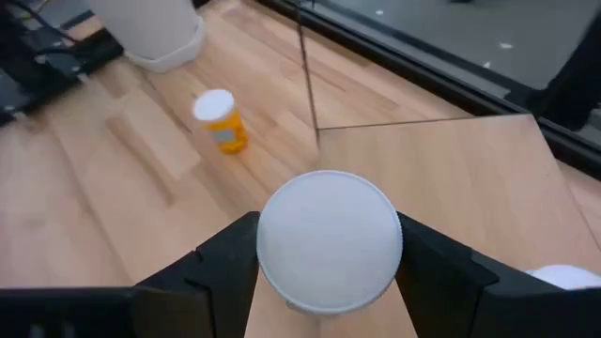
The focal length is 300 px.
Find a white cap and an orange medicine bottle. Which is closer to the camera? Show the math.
White cap: at (331, 235), depth ≈ 9.2 cm
Orange medicine bottle: at (216, 111), depth ≈ 31.7 cm
Compare the depths: 9.2 < 31.7
Answer: white cap
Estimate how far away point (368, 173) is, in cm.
27.1
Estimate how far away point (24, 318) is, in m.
0.04
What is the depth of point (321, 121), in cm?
37.3
